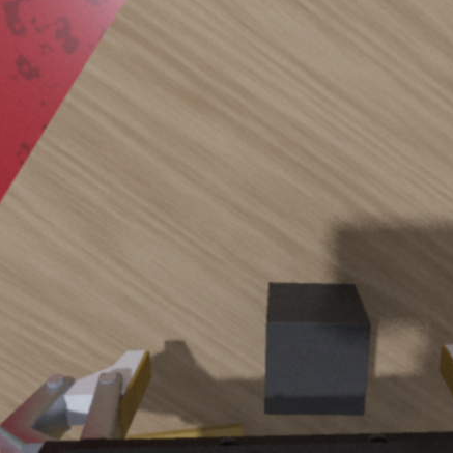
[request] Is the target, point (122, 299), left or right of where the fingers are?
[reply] Left
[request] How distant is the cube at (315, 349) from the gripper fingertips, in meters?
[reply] Approximately 0.012 m
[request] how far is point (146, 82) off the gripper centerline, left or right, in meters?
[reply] 0.051 m to the left
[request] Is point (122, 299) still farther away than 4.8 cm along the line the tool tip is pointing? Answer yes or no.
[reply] No
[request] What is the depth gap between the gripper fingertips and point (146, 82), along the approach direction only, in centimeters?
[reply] Approximately 2.8 cm
